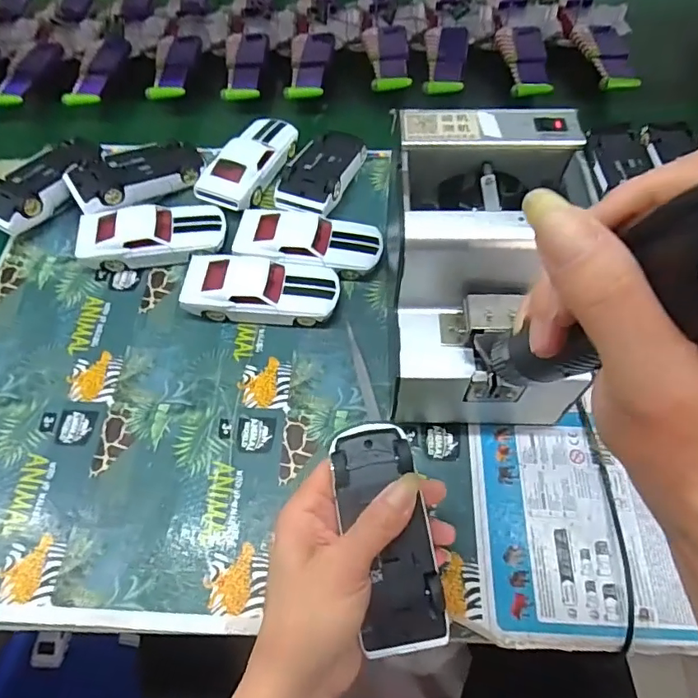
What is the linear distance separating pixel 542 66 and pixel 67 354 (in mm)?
586

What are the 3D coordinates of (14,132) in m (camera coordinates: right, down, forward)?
(-0.467, -0.302, 0.712)

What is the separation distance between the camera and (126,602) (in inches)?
13.25

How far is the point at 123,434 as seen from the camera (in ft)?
1.300

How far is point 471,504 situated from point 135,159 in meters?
0.438

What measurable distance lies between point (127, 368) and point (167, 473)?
0.330 ft

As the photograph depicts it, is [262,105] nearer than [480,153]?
No

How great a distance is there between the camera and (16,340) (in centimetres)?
43.7

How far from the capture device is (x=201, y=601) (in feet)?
1.099

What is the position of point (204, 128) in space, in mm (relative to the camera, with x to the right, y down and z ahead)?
(-182, -278, 643)

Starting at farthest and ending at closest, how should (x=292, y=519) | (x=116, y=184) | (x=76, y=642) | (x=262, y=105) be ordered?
(x=76, y=642), (x=262, y=105), (x=116, y=184), (x=292, y=519)

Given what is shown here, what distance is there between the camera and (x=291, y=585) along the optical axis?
0.267 meters

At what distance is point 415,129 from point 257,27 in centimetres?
42.7

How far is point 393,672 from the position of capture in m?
0.984

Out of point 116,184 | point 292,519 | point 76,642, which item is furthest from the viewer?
point 76,642

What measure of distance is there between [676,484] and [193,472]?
1.010 ft

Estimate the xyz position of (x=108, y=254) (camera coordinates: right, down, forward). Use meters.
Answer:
(-0.213, -0.083, 0.451)

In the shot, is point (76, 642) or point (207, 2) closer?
point (207, 2)

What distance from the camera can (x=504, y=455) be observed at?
1.246 feet

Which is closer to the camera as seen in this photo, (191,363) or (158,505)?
(158,505)

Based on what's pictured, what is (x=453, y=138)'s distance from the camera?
33.6 cm

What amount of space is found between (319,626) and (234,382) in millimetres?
210

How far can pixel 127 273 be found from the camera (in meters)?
0.469
